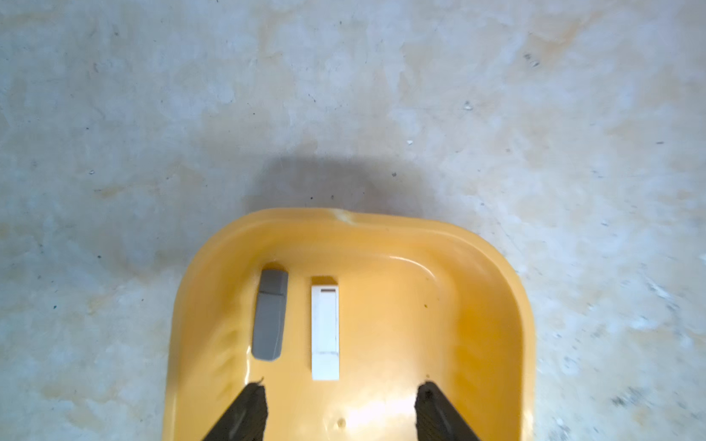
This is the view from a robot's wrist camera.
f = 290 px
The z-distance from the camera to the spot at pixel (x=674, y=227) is 0.194 meters.
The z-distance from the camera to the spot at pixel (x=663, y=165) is 0.197 meters.
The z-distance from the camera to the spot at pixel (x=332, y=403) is 0.182 meters.
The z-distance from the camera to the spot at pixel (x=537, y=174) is 0.197 meters.
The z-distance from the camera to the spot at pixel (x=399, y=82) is 0.202 meters.
